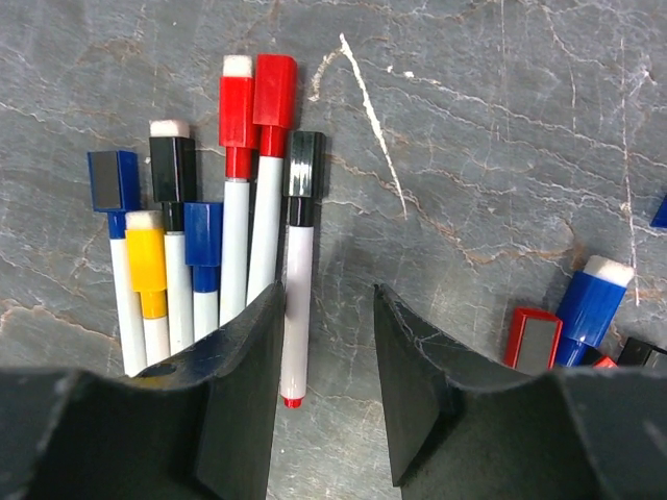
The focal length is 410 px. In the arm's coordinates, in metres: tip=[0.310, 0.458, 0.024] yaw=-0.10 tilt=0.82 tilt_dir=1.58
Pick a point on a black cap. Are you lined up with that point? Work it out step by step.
Black cap: at (304, 167)
Where the gripper would land, going straight down: (330, 293)
Offset right in the image ~ -0.007 m
Offset up in the image ~ 0.047 m
Image right, in the arm's axes = (cos(yaw), sin(yaw)) = (cos(-0.10), sin(-0.10)) = (0.995, -0.100)
Image up, in the arm's axes = (-sin(yaw), cos(yaw)) = (0.100, 0.995)
Move = offset right * image right + offset up * image up = -0.007 * (0.995, -0.100) + 0.047 * (0.100, 0.995) = (-0.002, 0.047) m
Target = tip + move = (0.310, 0.458) + (-0.002, 0.047) = (0.308, 0.505) m
Length of the move = sqrt((-0.002)**2 + 0.047**2) = 0.047 m
Lined up (within 0.02 m)? 0.047 >= 0.02, so no
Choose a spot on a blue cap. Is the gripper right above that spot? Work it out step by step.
Blue cap: at (203, 234)
Where the gripper would land, going straight down: (330, 293)
Offset right in the image ~ -0.044 m
Offset up in the image ~ 0.023 m
Image right, in the arm's axes = (cos(yaw), sin(yaw)) = (cos(-0.10), sin(-0.10)) = (0.995, -0.100)
Image up, in the arm's axes = (-sin(yaw), cos(yaw)) = (0.100, 0.995)
Move = offset right * image right + offset up * image up = -0.044 * (0.995, -0.100) + 0.023 * (0.100, 0.995) = (-0.041, 0.027) m
Target = tip + move = (0.310, 0.458) + (-0.041, 0.027) = (0.269, 0.485) m
Length of the move = sqrt((-0.041)**2 + 0.027**2) = 0.049 m
Lined up (within 0.02 m)? 0.049 >= 0.02, so no
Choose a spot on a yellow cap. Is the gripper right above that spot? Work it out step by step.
Yellow cap: at (146, 255)
Where the gripper would land, going straight down: (330, 293)
Offset right in the image ~ -0.068 m
Offset up in the image ~ 0.014 m
Image right, in the arm's axes = (cos(yaw), sin(yaw)) = (cos(-0.10), sin(-0.10)) = (0.995, -0.100)
Image up, in the arm's axes = (-sin(yaw), cos(yaw)) = (0.100, 0.995)
Move = offset right * image right + offset up * image up = -0.068 * (0.995, -0.100) + 0.014 * (0.100, 0.995) = (-0.066, 0.021) m
Target = tip + move = (0.310, 0.458) + (-0.066, 0.021) = (0.244, 0.479) m
Length of the move = sqrt((-0.066)**2 + 0.021**2) = 0.069 m
Lined up (within 0.02 m)? 0.069 >= 0.02, so no
